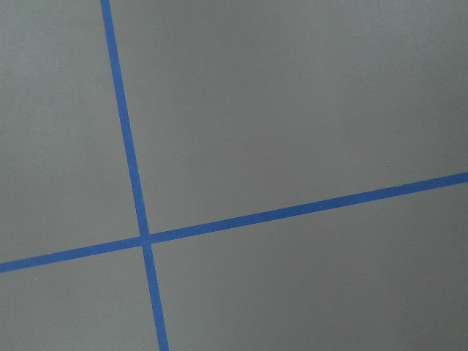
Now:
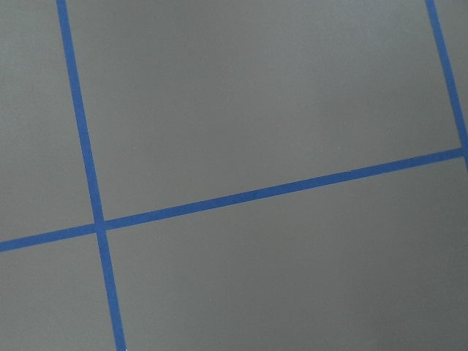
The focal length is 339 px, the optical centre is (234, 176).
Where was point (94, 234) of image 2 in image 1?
[140, 247]
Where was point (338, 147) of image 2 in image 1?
[388, 160]
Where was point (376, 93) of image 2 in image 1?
[428, 104]
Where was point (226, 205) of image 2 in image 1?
[270, 219]
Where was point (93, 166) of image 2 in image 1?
[139, 180]
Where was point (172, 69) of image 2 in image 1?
[215, 82]
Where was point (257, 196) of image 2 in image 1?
[301, 211]
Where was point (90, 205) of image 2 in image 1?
[136, 218]
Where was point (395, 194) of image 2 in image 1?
[450, 210]
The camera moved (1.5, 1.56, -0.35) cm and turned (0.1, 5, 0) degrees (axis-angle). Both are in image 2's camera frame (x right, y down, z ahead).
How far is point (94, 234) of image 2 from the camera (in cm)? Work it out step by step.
Same point in image 1: (140, 247)
Lens distortion: small
With the camera's turn undone = (140, 247) rotated by (-0.1, -5, 0) degrees = (107, 250)
Disparity in y = 250 - 234 = 16 px
Pixels from centre = 250 - 176 = 74 px
Depth = (focal length · move down - pixels from centre · move ahead) / disparity = (339 · 1.56 - 74 · (-0.35)) / 16 = (528.84 - (-25.9)) / 16 = 554.74 / 16 = 34.7 cm
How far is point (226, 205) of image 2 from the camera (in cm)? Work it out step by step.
Same point in image 1: (270, 219)
Lens distortion: small
With the camera's turn undone = (270, 219) rotated by (-0.1, -5, 0) degrees = (240, 219)
Disparity in x = 240 - 226 = 14 px
Pixels from centre = 240 - 234 = 6 px
Depth = (focal length · move right - pixels from centre · move ahead) / disparity = (339 · 1.5 - 6 · (-0.35)) / 14 = (508.5 - (-2.1)) / 14 = 510.6 / 14 = 36.5 cm
